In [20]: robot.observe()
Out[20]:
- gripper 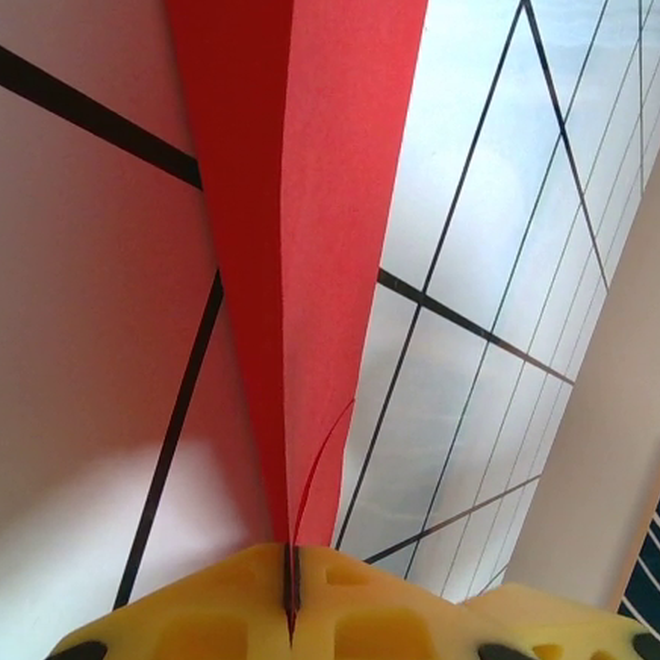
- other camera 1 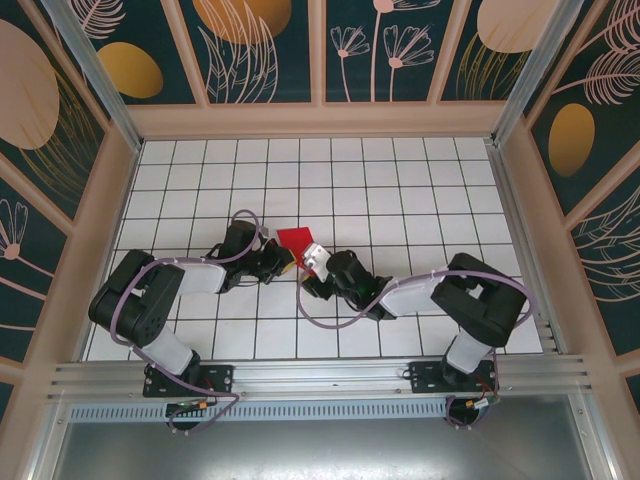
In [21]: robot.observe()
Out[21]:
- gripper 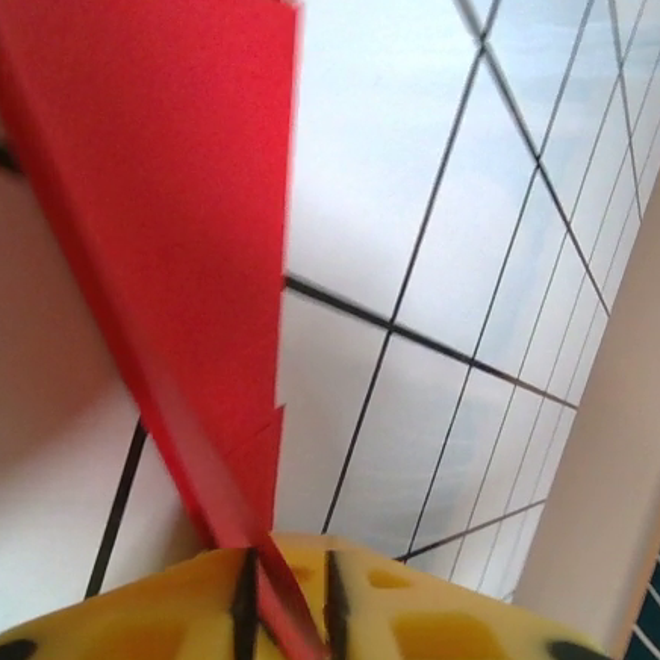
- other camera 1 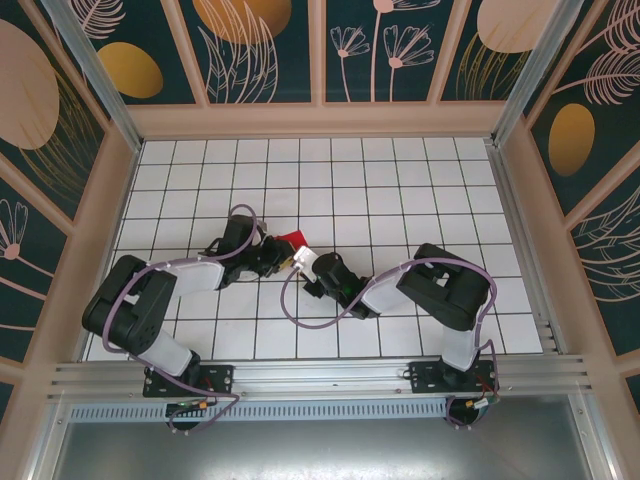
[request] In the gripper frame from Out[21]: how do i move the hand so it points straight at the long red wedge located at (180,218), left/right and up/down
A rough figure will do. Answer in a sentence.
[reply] Getting the TCP in line with the long red wedge located at (180,218) takes 2 centimeters left and 5 centimeters up.
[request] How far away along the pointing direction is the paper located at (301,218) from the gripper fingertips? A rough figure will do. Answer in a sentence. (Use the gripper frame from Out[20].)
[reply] Along where the gripper points, the separation between its tips and the paper located at (301,218) is 4 centimeters.
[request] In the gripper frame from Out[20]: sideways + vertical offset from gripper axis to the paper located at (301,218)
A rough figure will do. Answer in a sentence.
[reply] To point right at the paper located at (301,218), I need to shift 0 centimeters right and 5 centimeters up.
